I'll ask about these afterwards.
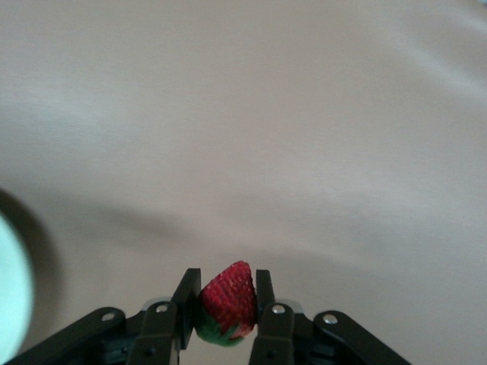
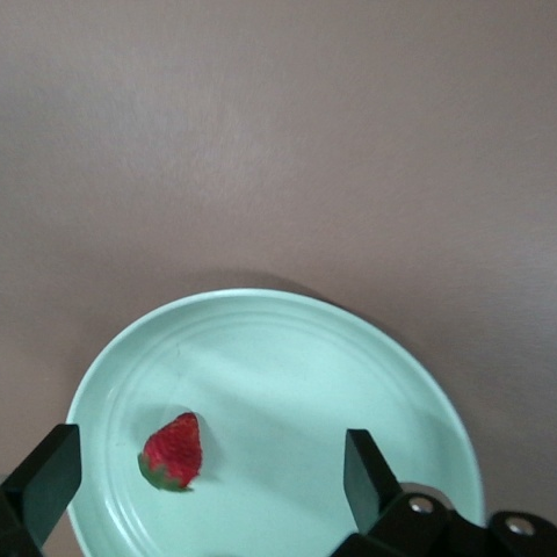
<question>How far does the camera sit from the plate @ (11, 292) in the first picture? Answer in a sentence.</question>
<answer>It's about 9.8 inches away.</answer>
